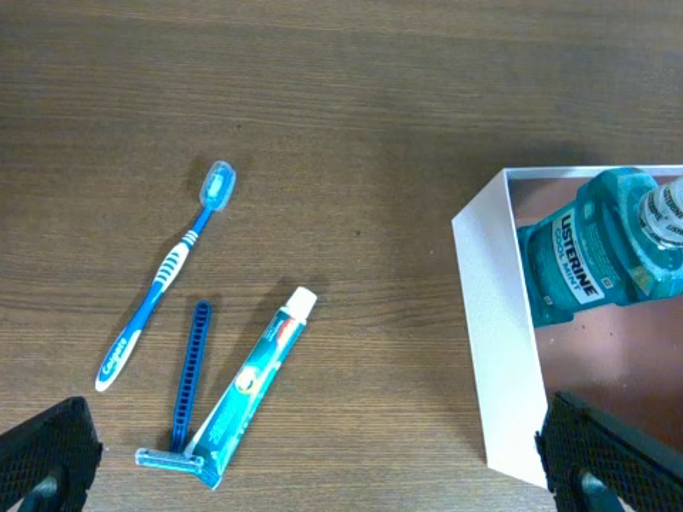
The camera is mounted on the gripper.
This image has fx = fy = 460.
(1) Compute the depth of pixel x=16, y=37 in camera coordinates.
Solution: approx. 0.389m
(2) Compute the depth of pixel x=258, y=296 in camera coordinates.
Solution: approx. 0.347m
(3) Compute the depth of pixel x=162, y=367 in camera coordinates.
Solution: approx. 0.324m
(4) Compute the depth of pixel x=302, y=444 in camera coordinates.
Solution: approx. 0.321m
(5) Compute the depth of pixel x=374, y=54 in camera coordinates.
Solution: approx. 0.427m
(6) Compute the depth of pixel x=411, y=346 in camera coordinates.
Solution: approx. 0.351m
